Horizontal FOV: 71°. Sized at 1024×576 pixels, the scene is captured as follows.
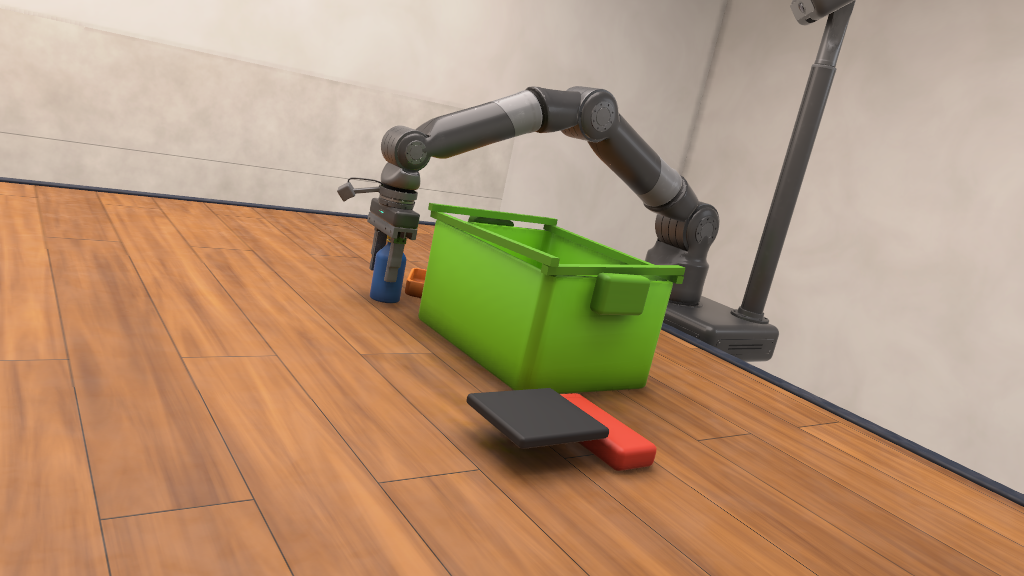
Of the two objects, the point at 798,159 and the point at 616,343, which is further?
the point at 798,159

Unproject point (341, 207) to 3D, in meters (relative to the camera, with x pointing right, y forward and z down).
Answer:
(-0.664, 2.809, -0.314)

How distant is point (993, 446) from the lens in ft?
8.490

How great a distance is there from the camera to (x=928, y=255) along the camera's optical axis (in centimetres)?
279.1

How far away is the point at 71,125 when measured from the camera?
2.237m

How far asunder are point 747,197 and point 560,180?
914mm

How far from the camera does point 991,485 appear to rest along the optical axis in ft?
3.428

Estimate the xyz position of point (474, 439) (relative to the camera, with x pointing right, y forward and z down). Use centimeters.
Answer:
(-4.4, 85.1, 17.9)

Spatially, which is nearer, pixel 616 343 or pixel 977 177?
pixel 616 343

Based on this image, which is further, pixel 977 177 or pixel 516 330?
pixel 977 177

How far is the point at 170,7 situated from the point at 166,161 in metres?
0.489

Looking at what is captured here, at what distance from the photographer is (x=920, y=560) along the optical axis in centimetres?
79.3

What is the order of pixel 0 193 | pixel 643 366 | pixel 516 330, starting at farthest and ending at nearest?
pixel 0 193 > pixel 643 366 > pixel 516 330

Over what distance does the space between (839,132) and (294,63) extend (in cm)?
225.2

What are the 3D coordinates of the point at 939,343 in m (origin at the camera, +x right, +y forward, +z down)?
(1.629, 2.747, 0.211)

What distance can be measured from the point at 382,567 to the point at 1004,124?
2.871 metres

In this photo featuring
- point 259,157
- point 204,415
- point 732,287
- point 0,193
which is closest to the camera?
point 204,415

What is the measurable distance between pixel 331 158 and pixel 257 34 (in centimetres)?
49.7

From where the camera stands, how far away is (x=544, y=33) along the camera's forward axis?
3.082 meters

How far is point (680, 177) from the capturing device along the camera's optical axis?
1608 millimetres

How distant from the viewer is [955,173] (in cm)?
272.4

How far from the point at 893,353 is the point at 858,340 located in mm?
151

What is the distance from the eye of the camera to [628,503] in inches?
30.66
